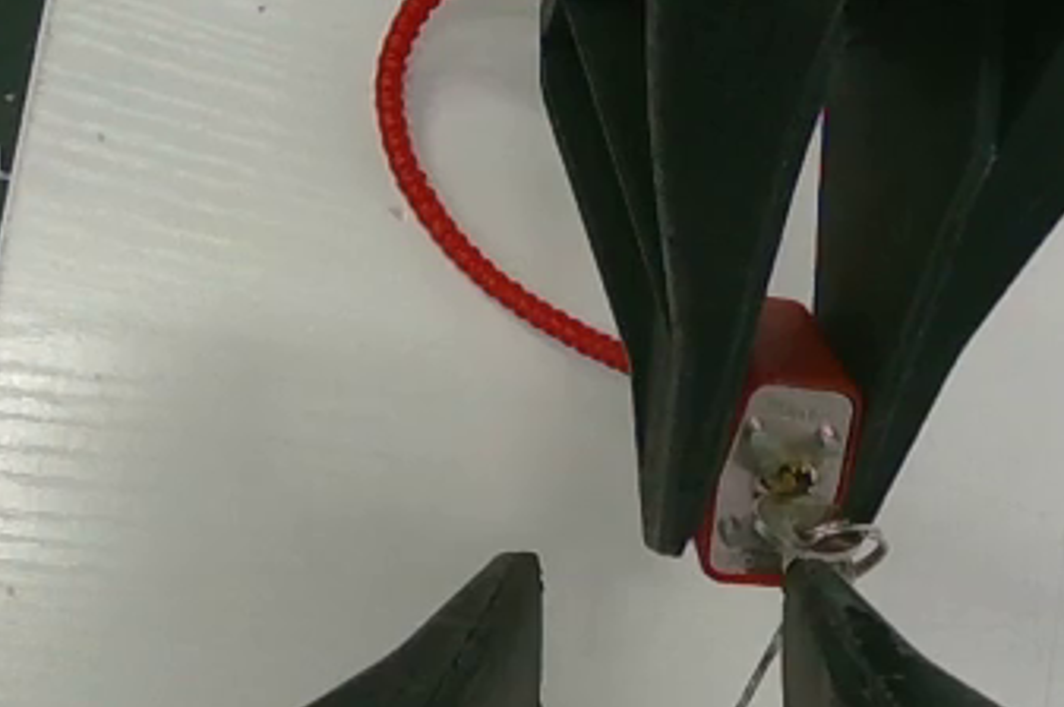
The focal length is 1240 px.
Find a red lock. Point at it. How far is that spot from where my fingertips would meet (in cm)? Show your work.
Where the fingertips would meet: at (659, 592), depth ≈ 14.9 cm
Red lock: at (797, 421), depth ≈ 16.7 cm
Forward = object depth - fingertip depth = 16.7 - 14.9 = 1.8 cm
Right of the fingertips ≈ 1.9 cm
Down from the fingertips ≈ -2.1 cm
Straight-line distance = √(forward² + right² + down²) = √(1.8² + 1.9² + (-2.1)²) = 3.4 cm
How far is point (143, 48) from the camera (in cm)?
22.4
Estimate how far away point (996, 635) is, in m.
0.293
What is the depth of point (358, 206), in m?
0.238
